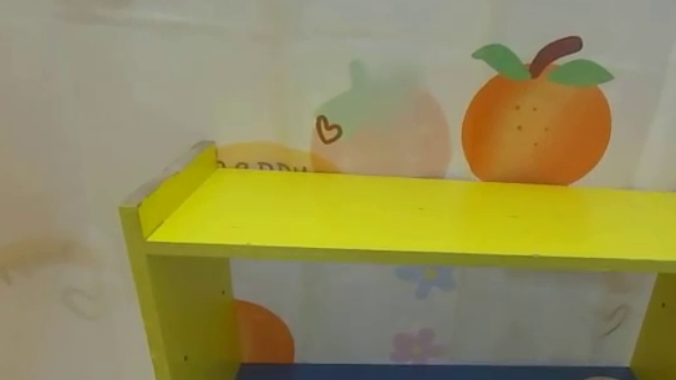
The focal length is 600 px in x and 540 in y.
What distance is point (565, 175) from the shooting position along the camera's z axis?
2.053ft

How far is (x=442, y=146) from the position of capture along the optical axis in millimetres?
624

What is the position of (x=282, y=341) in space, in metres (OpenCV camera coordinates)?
(-0.067, 0.196, 0.716)

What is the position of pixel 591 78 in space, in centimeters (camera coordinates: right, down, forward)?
(24.2, -12.2, 57.4)

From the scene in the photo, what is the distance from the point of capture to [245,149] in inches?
25.46

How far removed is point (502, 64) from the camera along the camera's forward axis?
58.2cm

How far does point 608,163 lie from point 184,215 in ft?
1.371

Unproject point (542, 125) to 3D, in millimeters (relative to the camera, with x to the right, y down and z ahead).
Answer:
(205, -75, 606)

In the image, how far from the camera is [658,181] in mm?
607

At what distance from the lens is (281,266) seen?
689 mm

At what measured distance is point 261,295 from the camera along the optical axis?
69.7 centimetres

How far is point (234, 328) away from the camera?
0.690 metres

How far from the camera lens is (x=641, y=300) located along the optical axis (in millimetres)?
663
